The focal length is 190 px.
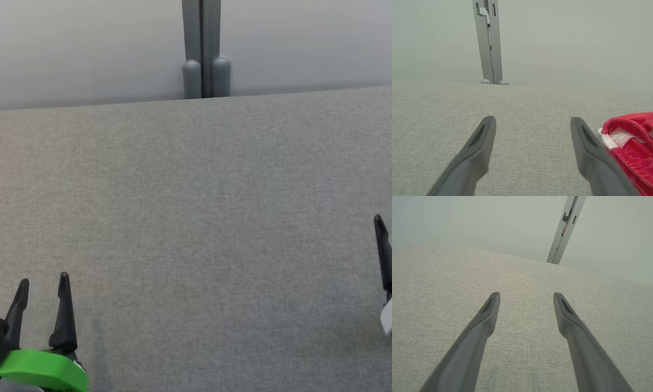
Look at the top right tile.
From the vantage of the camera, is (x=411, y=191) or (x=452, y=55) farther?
(x=452, y=55)

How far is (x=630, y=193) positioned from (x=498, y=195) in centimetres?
16.5

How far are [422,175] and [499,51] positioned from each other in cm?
53.1

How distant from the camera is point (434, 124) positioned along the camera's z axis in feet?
0.966

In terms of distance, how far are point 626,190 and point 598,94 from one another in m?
0.349

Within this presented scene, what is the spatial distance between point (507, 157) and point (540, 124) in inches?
3.15

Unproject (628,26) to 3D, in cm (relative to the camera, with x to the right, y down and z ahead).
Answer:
(33.7, -22.6, 60.6)

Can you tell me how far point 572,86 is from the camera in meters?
0.719

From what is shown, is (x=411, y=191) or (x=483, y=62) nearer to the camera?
(x=411, y=191)

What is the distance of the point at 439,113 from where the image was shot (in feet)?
1.046

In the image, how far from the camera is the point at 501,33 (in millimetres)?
652

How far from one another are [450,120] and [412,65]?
55.1 cm

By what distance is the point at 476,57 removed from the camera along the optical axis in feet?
2.298

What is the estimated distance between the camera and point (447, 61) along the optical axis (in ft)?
2.343

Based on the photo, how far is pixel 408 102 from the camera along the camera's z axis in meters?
0.351

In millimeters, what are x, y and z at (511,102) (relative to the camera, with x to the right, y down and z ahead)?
(-19, 9, 349)

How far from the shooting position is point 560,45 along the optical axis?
25.64 inches

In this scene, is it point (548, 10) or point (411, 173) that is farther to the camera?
point (548, 10)

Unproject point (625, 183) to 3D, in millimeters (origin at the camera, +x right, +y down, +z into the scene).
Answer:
(36, 30, 65)

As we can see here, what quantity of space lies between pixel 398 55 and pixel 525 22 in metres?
0.487

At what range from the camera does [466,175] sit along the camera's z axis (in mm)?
76
